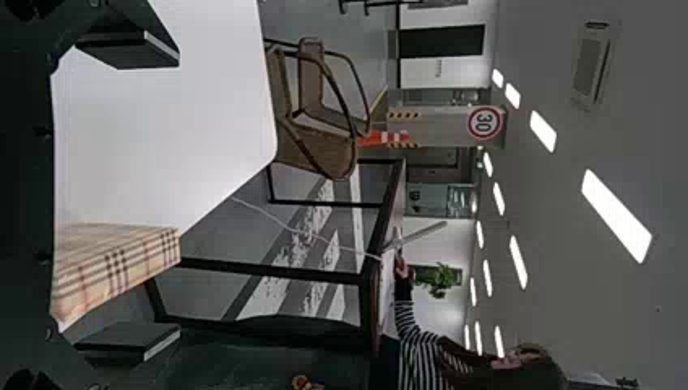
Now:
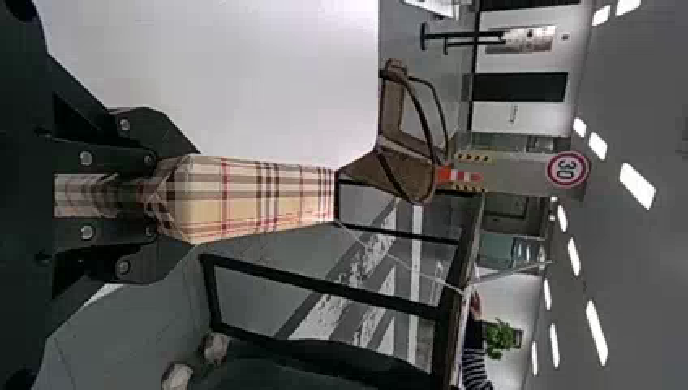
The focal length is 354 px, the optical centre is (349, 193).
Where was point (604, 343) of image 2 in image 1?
[524, 271]
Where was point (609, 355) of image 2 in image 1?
[528, 280]
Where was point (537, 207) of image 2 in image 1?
[467, 155]
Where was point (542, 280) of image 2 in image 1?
[475, 222]
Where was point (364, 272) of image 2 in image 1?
[306, 241]
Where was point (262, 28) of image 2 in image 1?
[137, 102]
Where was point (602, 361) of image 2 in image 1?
[523, 286]
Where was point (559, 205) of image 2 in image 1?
[485, 153]
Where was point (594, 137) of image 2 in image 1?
[509, 87]
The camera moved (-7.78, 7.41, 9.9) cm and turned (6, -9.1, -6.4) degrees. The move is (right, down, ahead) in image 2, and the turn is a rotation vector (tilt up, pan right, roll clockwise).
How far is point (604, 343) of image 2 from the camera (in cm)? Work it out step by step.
Same point in image 1: (524, 271)
Lens distortion: small
With the camera's turn undone = (524, 271) rotated by (-6, 9.1, 6.4) degrees = (595, 346)
Parallax in x = 595 - 604 = -9 px, too small to triangulate
Depth ≈ 478.2 cm
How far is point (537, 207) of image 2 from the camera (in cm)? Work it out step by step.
Same point in image 1: (467, 155)
Lens distortion: small
With the camera's turn undone = (467, 155) rotated by (-6, 9.1, 6.4) degrees = (535, 208)
Parallax in x = 535 - 537 = -2 px, too small to triangulate
Depth ≈ 948.4 cm
